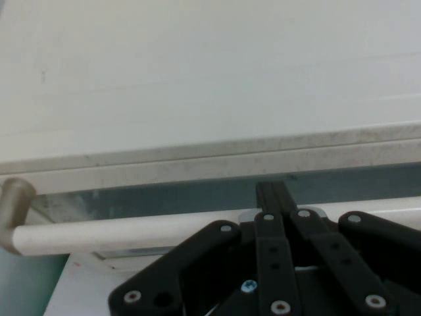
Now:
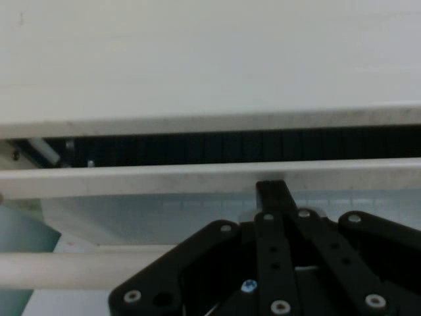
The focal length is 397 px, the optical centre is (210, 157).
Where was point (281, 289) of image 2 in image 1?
on the gripper
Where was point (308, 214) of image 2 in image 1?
on the gripper
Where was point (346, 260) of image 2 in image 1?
on the gripper
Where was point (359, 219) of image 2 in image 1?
on the gripper
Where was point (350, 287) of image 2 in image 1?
on the gripper
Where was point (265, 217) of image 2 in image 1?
on the gripper
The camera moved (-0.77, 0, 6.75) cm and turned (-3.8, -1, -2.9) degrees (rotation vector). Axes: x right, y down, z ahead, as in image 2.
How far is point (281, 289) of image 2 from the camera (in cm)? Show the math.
Same point in image 1: it moves with the camera, so can't triangulate
Estimated depth ≈ 9.9 cm
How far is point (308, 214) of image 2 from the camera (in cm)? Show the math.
Same point in image 1: it moves with the camera, so can't triangulate
Estimated depth ≈ 14.7 cm
